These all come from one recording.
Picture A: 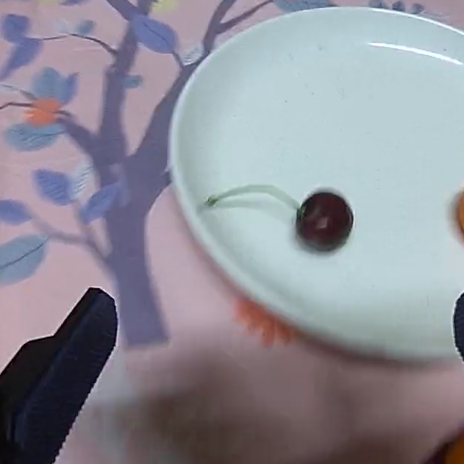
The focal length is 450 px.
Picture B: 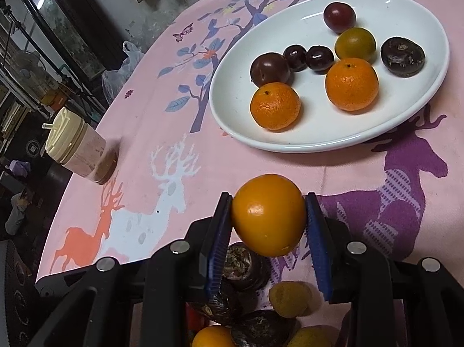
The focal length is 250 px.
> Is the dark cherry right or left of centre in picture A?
right
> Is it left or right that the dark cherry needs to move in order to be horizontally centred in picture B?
left
